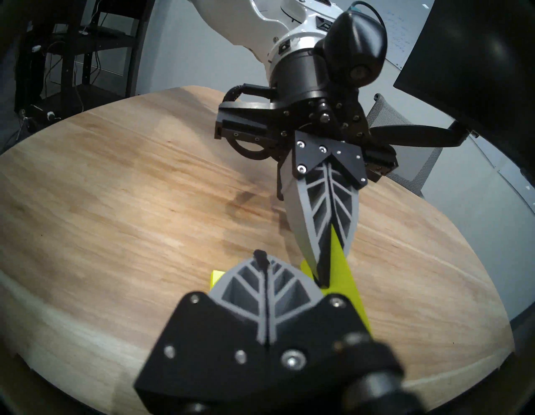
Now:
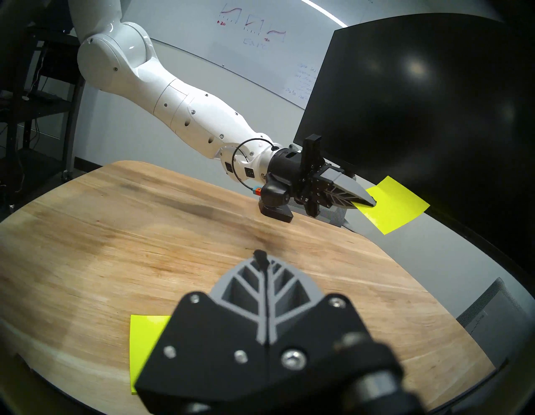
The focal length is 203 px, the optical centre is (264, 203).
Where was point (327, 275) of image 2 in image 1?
[423, 253]
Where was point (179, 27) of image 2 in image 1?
out of view
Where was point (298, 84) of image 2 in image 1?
hidden
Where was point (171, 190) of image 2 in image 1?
hidden
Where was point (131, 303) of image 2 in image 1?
[212, 252]
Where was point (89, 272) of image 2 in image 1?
[155, 203]
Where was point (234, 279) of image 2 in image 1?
on the gripper
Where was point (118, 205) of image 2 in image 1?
[192, 128]
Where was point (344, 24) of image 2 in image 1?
out of view
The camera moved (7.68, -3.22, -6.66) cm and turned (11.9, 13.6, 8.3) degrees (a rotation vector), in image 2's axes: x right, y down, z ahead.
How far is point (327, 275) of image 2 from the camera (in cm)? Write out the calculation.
In image 1: (423, 253)
Lens distortion: too large to triangulate
Estimated depth ≈ 42.1 cm
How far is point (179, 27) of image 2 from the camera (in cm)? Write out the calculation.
In image 1: out of view, so can't triangulate
Estimated depth ≈ 128.0 cm
